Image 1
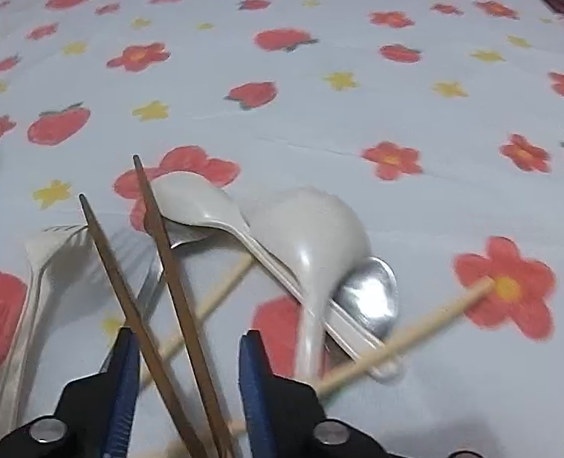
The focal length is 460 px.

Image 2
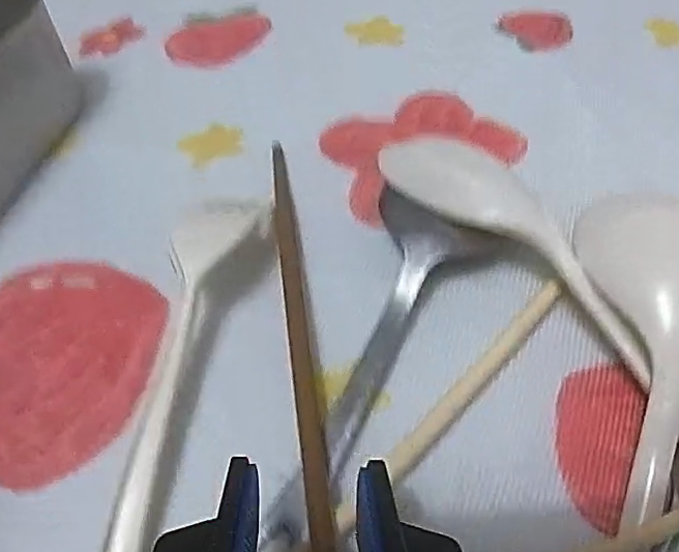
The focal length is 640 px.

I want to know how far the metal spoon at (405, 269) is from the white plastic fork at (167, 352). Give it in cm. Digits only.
7.0
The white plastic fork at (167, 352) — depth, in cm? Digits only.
17.2
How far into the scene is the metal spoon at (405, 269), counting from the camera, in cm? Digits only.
17.5
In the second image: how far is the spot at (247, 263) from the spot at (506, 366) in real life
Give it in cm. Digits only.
8.2
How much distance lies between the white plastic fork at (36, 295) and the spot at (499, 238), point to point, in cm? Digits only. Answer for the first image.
23.2
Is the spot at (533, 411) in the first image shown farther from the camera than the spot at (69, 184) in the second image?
Nope.
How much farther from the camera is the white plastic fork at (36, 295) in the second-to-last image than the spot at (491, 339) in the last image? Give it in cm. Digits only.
2.6
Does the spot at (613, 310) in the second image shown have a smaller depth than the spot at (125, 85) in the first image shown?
Yep.
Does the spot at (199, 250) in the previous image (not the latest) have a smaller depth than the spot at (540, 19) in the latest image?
Yep.
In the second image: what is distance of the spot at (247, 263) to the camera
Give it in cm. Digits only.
19.1
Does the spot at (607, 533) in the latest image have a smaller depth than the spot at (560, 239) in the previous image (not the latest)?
Yep.
